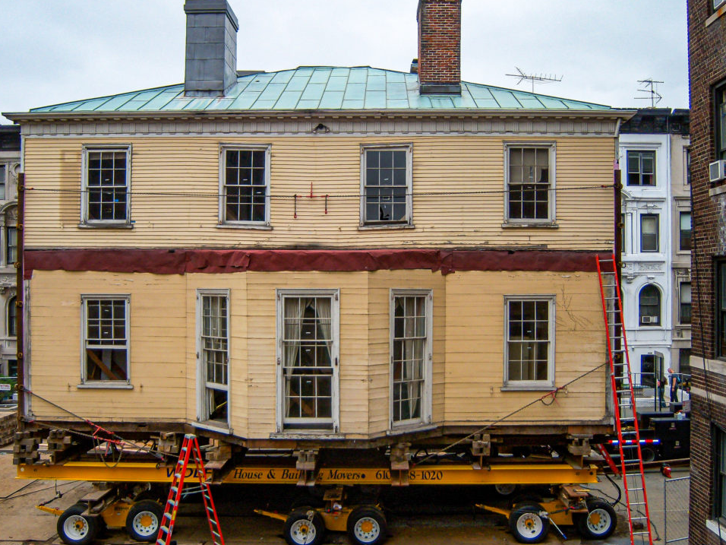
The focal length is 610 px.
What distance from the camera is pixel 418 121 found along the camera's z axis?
13760mm

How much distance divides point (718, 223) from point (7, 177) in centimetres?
2980

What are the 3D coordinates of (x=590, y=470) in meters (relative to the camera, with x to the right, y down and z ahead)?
(4.88, 4.24, 13.03)

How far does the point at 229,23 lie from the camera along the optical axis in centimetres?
1635

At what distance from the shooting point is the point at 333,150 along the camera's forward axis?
45.4 ft

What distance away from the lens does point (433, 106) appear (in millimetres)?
14349

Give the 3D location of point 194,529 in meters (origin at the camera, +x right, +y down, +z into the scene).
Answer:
(-3.85, 5.85, 13.81)

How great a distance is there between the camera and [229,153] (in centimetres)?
1404

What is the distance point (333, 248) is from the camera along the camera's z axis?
1376 centimetres

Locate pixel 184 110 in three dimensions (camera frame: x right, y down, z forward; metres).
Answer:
(-3.99, -3.63, 13.62)

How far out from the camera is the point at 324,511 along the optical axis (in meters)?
12.8

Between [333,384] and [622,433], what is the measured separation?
6.58 m

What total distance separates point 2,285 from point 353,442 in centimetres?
2416

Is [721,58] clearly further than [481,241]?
No

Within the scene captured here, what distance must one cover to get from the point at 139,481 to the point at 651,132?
87.4ft

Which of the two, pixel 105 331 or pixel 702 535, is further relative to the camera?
pixel 105 331

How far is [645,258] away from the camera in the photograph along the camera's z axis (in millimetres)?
29004

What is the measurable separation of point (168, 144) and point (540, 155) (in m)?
8.55

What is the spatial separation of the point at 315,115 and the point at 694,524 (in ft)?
37.4

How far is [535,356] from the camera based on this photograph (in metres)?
13.5

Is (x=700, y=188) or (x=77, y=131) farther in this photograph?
(x=77, y=131)
